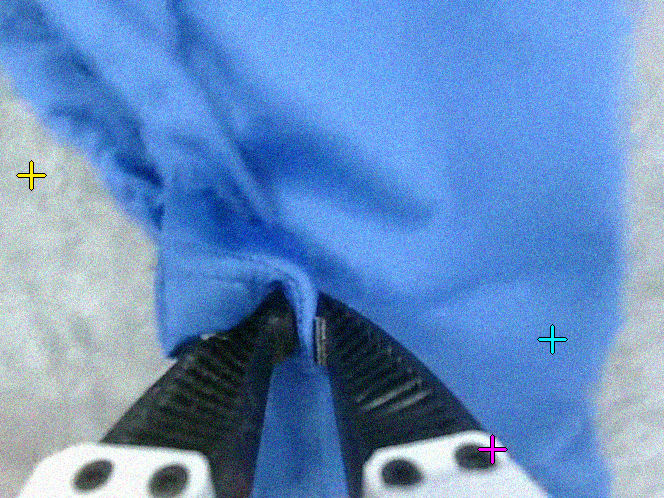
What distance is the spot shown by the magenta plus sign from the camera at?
3.0 inches
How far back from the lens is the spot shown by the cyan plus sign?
5.3 inches
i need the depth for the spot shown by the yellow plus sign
5.7 inches
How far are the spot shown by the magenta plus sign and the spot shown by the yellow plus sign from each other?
5.7 inches
